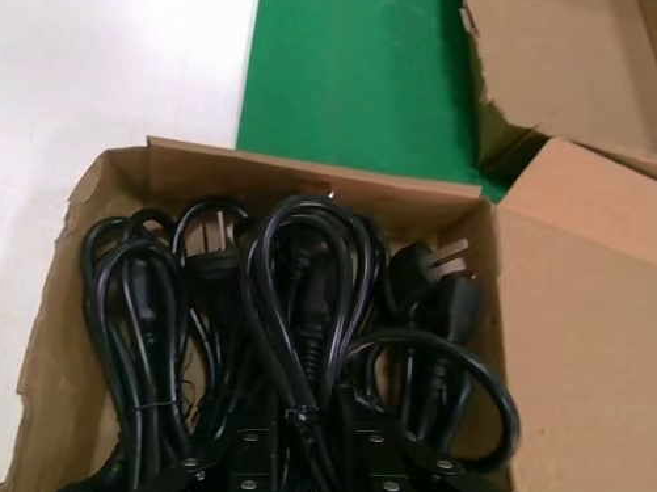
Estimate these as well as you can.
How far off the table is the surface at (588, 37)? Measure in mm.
0 mm
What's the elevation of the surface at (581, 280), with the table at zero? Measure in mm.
38 mm
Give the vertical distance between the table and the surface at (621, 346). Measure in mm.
32 mm
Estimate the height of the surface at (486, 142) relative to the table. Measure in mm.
21 mm
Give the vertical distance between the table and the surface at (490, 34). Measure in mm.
0 mm
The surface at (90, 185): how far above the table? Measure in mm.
38 mm
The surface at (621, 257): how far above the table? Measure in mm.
29 mm
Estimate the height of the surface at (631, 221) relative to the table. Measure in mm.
36 mm
